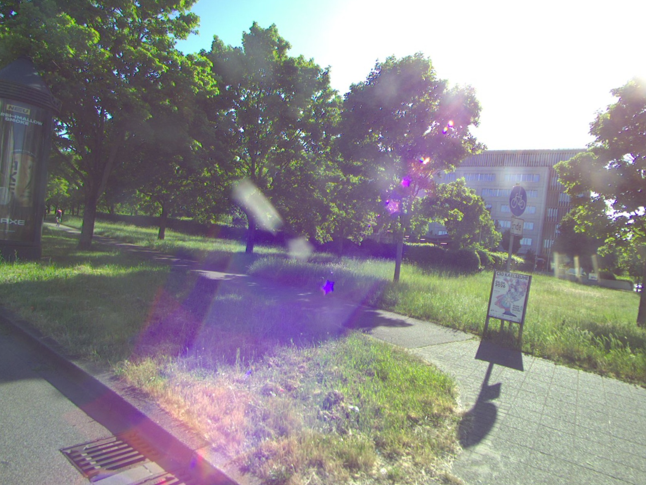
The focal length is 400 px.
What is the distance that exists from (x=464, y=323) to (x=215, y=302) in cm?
485

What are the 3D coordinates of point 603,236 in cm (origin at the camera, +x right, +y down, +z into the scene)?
(1028, -19, 1419)

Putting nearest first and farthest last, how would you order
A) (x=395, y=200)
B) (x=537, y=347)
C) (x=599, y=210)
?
(x=537, y=347) → (x=599, y=210) → (x=395, y=200)

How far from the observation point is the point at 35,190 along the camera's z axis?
11.2m

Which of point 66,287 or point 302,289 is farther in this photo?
point 302,289

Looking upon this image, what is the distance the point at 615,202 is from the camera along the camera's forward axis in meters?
15.0

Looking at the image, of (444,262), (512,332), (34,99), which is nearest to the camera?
(512,332)

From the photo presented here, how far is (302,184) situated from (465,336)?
18.6 m

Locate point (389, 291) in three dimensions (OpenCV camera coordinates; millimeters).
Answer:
(1725, 1216, 10341)

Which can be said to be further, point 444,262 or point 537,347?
point 444,262

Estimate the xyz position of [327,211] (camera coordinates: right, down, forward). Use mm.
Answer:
(257, -1698, 22859)

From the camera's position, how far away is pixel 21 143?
1084cm

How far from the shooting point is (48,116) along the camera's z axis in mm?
11345

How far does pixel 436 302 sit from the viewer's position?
9152 mm

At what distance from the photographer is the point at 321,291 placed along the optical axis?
1129cm

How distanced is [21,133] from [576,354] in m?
13.4

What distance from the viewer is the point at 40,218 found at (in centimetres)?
1142

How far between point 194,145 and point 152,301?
346 inches

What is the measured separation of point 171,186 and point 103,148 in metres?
5.43

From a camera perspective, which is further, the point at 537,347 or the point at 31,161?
the point at 31,161

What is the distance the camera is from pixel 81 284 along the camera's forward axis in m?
7.85

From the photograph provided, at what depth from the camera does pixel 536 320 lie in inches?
323

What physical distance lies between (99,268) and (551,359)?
1013 centimetres
